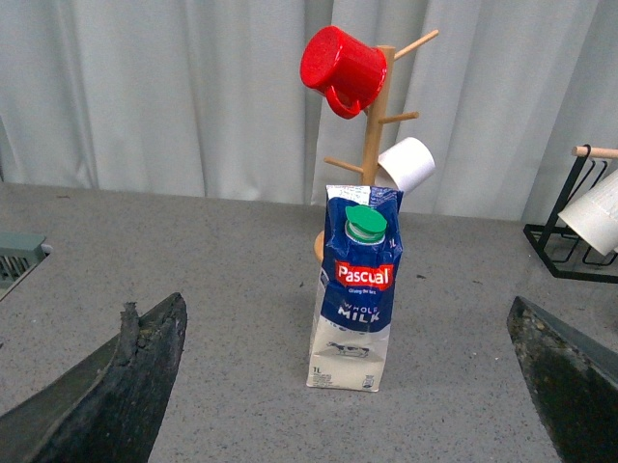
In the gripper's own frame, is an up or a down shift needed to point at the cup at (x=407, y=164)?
In the gripper's frame, pointing straight at the cup at (x=407, y=164) requires the gripper to move down.
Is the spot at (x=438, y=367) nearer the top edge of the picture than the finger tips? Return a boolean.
False.
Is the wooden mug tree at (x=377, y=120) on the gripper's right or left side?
Right, as far as I can tell.
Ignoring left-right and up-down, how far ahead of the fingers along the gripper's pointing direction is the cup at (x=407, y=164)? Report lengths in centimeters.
41.0 centimeters along the approach axis.
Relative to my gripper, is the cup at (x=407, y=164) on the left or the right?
Should be right.
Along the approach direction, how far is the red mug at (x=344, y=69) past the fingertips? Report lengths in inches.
Close to 13.8 inches.
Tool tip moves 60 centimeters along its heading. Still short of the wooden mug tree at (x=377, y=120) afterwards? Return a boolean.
False
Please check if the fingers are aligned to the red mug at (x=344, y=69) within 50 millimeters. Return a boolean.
True
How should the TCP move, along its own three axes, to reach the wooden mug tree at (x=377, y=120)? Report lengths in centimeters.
It's 7.4 centimeters right, 4.4 centimeters down and 40.2 centimeters forward.
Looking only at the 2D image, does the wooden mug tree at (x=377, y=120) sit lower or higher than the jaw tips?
In the 2D image, the wooden mug tree at (x=377, y=120) appears higher than the jaw tips.
